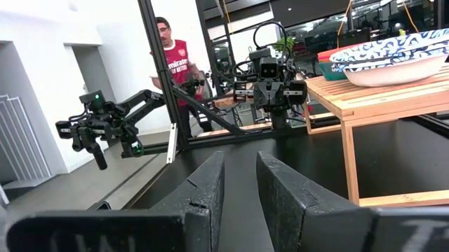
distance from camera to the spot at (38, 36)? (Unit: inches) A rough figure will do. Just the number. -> 142
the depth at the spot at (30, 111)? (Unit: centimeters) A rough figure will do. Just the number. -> 351
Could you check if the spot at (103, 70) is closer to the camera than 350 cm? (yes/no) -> No.
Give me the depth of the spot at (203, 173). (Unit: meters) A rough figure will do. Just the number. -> 0.08
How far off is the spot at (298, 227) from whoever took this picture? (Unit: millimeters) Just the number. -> 62
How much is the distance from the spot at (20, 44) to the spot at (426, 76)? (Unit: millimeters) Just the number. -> 4628
